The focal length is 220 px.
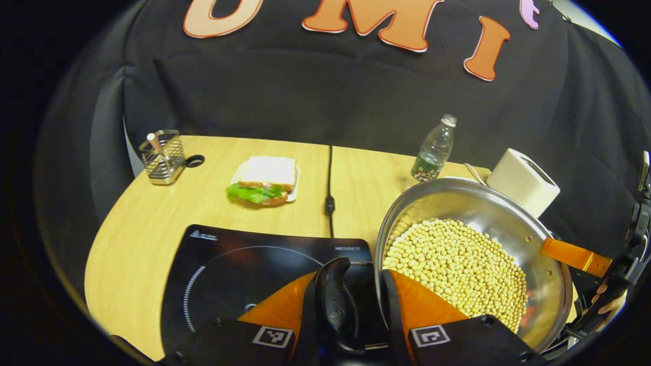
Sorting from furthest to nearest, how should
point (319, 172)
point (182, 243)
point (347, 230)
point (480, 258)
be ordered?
point (319, 172), point (347, 230), point (182, 243), point (480, 258)

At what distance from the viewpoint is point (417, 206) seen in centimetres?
21.5

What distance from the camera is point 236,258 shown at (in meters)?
0.248

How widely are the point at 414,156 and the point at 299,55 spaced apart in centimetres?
51.3

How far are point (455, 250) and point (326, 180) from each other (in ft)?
1.113

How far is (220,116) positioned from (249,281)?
0.601 meters

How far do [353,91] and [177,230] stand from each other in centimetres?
59.5

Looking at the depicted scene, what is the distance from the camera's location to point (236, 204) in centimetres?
39.7

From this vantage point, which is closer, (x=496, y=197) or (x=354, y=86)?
(x=496, y=197)

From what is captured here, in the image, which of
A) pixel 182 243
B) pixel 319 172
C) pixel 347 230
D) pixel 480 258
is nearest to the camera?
pixel 480 258

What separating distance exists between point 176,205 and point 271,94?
16.82 inches

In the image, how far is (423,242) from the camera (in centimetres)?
21.3

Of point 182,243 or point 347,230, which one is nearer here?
point 182,243

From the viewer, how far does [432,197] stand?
0.222 metres

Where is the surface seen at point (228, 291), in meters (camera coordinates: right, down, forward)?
(-0.123, 0.148, 0.208)

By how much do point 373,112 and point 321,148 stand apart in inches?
8.22

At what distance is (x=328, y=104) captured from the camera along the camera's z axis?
1.954 feet

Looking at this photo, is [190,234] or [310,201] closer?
[190,234]

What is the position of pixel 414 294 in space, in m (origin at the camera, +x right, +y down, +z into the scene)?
(0.049, 0.073, 0.097)

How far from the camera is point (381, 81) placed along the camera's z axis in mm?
542

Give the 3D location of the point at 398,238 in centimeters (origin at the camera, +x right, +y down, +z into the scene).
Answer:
(7.8, 6.8, 21.1)

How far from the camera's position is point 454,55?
1.504 ft

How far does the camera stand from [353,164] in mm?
565
